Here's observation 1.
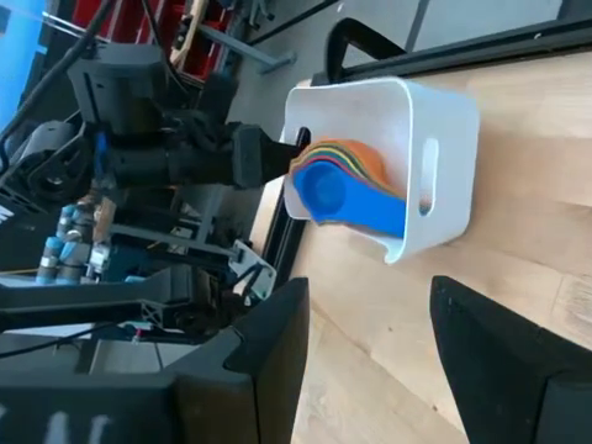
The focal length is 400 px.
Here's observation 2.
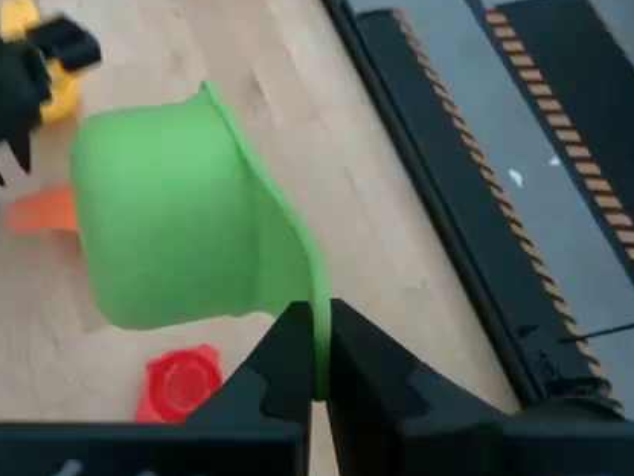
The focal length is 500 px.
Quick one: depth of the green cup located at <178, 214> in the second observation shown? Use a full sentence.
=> Along the camera's viewing axis, the green cup located at <178, 214> in the second observation shown is 13 cm out.
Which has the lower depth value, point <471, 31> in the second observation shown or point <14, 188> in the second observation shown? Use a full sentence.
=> Between point <471, 31> in the second observation shown and point <14, 188> in the second observation shown, the one closer to the camera is point <14, 188> in the second observation shown.
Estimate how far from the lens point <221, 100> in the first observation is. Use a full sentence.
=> Point <221, 100> in the first observation sits 41 cm from the camera.
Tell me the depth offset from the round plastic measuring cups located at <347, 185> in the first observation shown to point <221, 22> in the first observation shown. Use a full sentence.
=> Taking the round plastic measuring cups located at <347, 185> in the first observation shown as the reference, point <221, 22> in the first observation shown is farther away by 336 cm.
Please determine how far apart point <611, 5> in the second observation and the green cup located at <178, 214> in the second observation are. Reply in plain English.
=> Straight-line distance, point <611, 5> in the second observation to the green cup located at <178, 214> in the second observation: 246 cm.
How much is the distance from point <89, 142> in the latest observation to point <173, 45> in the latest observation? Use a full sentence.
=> From point <89, 142> in the latest observation to point <173, 45> in the latest observation it is 42 cm.
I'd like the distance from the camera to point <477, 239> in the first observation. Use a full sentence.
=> Along the camera's viewing axis, point <477, 239> in the first observation is 32 cm out.
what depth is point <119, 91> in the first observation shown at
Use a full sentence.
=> The estimated depth of point <119, 91> in the first observation shown from the camera is 34 cm.
